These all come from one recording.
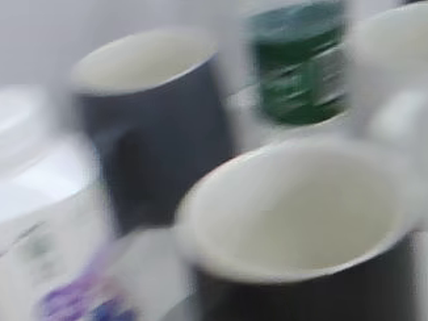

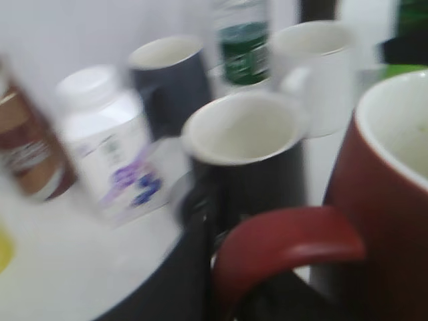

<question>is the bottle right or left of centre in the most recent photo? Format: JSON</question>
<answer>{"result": "left"}</answer>
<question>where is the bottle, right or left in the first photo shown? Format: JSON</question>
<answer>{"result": "left"}</answer>
